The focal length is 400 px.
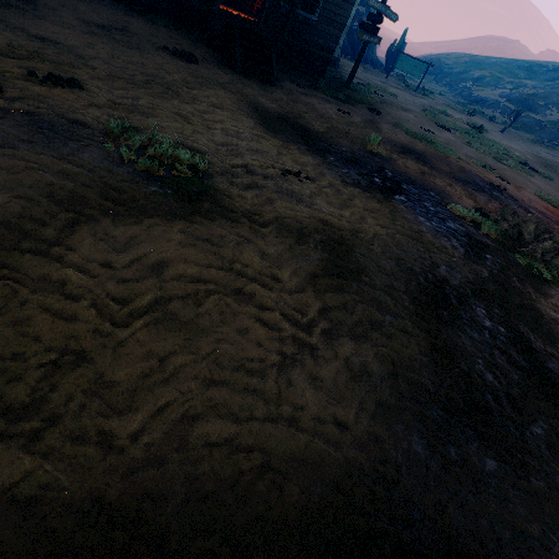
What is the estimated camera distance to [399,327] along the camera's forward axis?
12.2 feet

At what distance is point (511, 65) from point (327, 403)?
247 feet

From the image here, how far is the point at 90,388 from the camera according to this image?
6.94 feet

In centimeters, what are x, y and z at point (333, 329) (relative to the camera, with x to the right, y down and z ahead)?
(44, 42, 334)

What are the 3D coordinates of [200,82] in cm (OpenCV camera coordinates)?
(-171, -424, 843)

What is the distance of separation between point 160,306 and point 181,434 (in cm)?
99

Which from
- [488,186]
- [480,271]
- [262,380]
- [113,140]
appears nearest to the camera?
[262,380]

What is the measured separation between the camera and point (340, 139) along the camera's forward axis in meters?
8.89

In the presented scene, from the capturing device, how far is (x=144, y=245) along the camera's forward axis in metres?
3.20

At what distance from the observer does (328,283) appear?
3.78 meters

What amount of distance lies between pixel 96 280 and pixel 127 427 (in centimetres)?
117

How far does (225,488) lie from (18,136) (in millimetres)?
3759

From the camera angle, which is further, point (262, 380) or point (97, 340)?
point (262, 380)

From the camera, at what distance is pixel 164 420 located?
2.13 meters

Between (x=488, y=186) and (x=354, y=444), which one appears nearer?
(x=354, y=444)

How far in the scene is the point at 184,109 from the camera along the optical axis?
6.46 m

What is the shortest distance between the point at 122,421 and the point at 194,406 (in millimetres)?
399

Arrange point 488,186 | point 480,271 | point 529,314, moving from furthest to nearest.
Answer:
point 488,186, point 480,271, point 529,314

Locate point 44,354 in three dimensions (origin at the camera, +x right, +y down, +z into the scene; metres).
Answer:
(-1.29, 0.41, 2.12)

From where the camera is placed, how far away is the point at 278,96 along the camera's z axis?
10.3 meters

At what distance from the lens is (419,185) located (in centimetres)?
811

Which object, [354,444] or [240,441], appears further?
[354,444]

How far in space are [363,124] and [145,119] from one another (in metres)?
7.75
